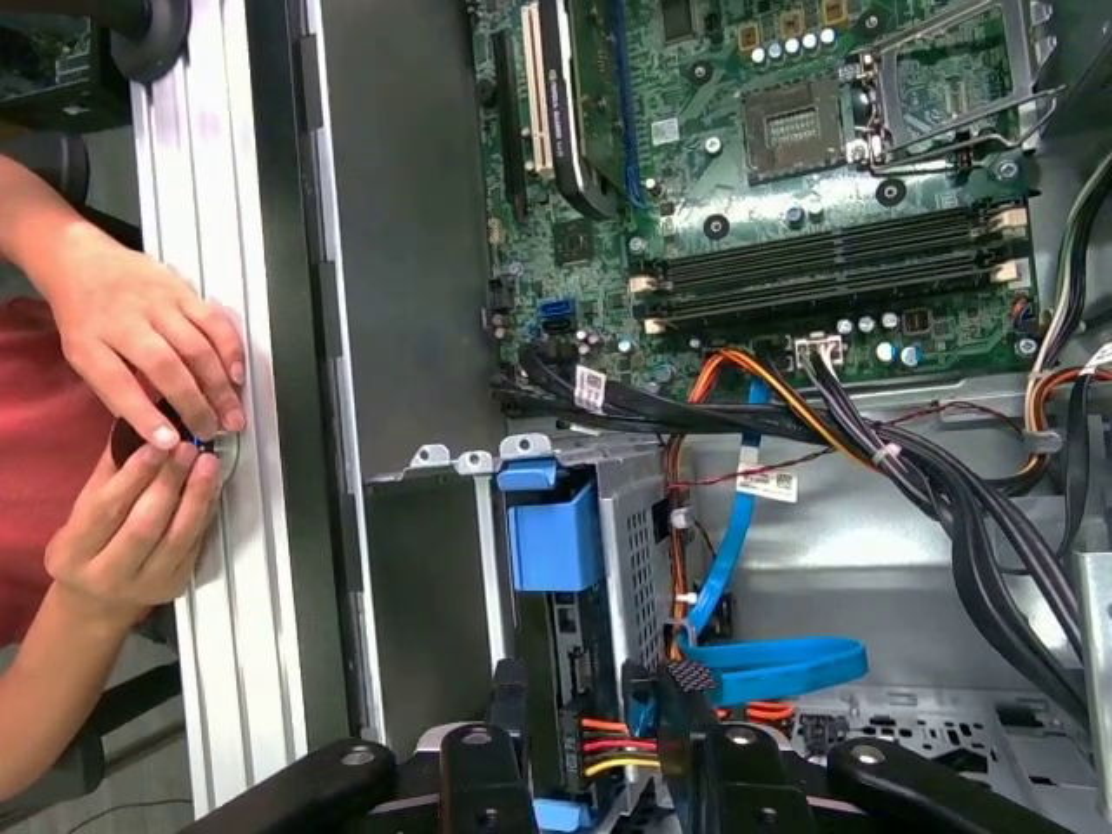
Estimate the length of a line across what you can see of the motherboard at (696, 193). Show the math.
Real size ~ 24.6 cm
Endpoints: (489, 202), (1027, 181)
Apparent size = sqrt((1027 - 489)**2 + (202 - 181)**2) = 538 px
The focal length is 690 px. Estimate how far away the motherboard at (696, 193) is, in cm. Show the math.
Distance from the camera = focal length * real size / apparent size = 690 * 24.6 / 538 = 31.6 cm
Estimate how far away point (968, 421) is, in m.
0.295
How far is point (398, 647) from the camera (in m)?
0.251
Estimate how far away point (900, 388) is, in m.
0.300
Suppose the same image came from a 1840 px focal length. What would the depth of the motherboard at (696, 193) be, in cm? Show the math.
Distance from the camera = focal length * real size / apparent size = 1840 * 24.6 / 538 = 84.1 cm
